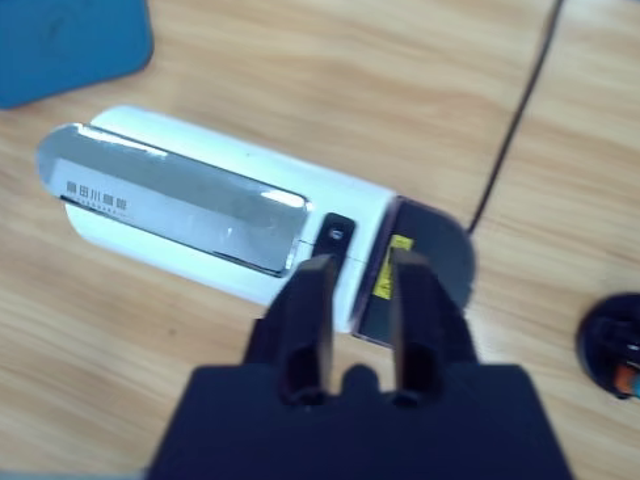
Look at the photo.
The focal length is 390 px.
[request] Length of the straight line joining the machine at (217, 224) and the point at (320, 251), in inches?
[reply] 2.5
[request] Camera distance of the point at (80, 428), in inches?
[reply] 19.3
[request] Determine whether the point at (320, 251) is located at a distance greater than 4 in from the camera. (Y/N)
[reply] Y
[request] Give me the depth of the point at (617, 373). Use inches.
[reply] 14.1
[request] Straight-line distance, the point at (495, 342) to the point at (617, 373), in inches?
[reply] 4.8
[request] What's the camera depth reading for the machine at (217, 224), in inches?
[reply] 9.4
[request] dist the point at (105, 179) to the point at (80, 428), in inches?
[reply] 15.6
